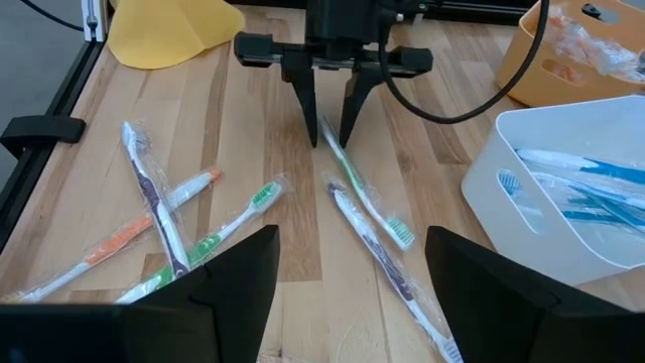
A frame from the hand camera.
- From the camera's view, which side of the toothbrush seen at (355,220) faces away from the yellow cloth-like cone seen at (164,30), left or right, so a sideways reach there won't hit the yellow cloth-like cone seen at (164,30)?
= right
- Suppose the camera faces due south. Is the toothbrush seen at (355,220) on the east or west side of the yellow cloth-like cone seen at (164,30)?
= west
